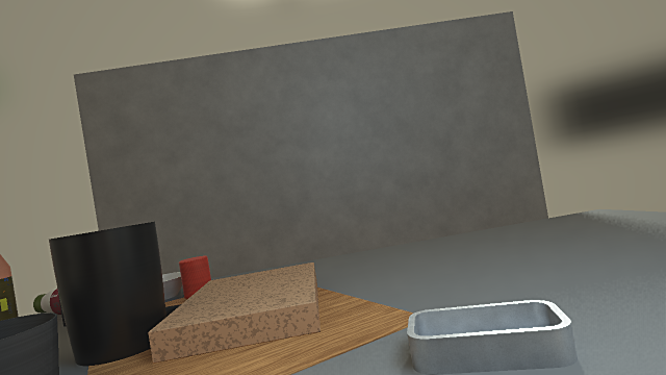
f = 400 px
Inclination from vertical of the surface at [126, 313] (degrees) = 3°
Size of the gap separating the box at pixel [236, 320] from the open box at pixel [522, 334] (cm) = 9.5 centimetres
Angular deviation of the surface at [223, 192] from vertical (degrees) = 0°
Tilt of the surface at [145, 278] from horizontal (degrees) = 88°
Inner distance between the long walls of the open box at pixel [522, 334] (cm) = 4.7 centimetres
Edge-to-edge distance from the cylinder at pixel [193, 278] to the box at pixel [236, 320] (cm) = 4.3 centimetres
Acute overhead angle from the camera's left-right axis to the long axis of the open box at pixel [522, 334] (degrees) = 13°
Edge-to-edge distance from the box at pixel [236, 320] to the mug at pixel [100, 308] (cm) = 1.1 centimetres
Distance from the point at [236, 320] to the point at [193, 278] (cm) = 26.9 centimetres
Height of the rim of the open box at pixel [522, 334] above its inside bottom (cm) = 1.8 centimetres
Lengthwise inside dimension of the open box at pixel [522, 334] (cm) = 9.0 centimetres
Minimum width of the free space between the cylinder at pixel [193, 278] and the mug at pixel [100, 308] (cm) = 10.4 centimetres
